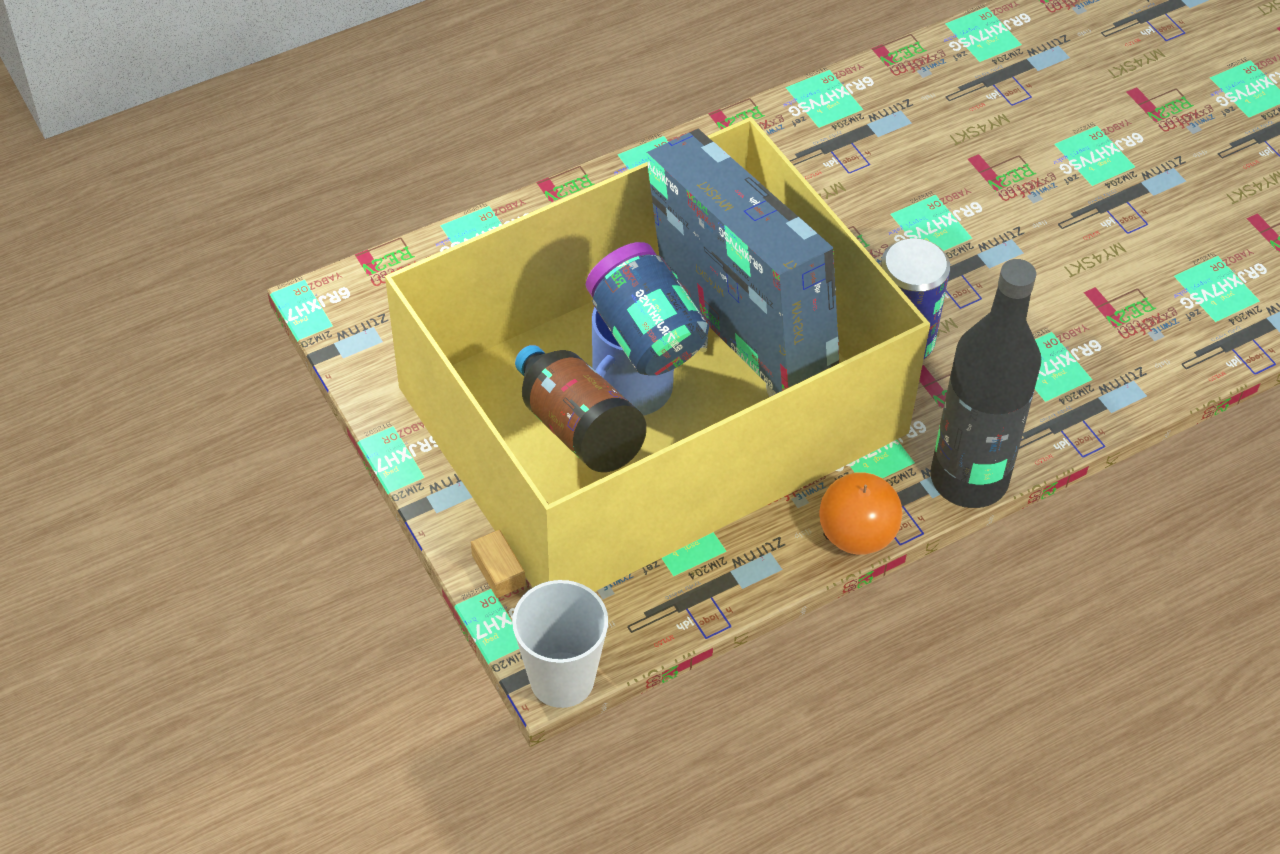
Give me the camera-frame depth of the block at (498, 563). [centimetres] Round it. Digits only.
199
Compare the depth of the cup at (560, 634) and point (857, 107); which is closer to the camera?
cup at (560, 634)
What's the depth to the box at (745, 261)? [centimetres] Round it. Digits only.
195
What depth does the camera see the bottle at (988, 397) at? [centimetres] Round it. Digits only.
192
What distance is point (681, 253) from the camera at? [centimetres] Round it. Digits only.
208
